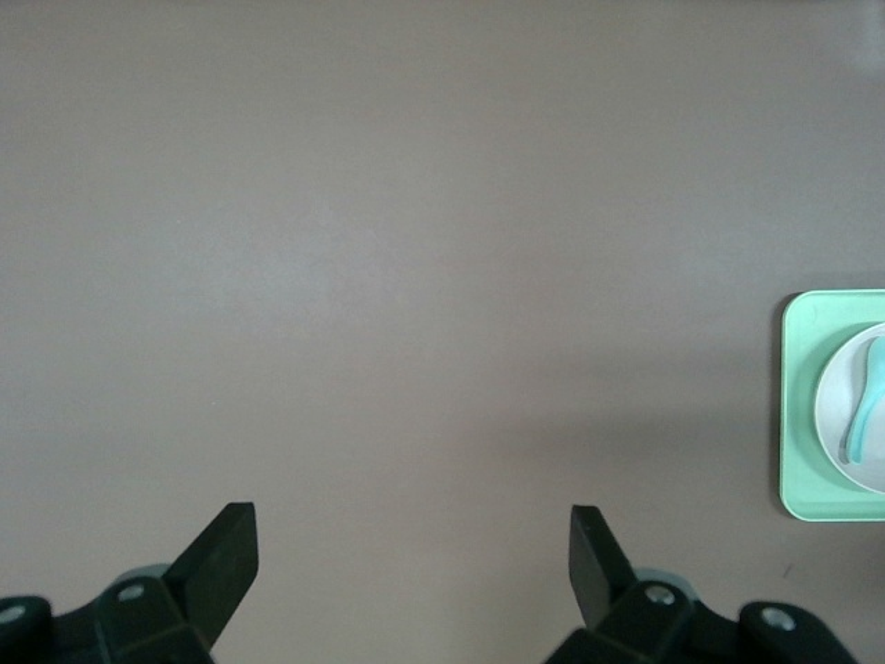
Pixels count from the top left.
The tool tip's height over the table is 17.9 inches.
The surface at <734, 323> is 0.0 inches above the table.
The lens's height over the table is 24.3 inches.
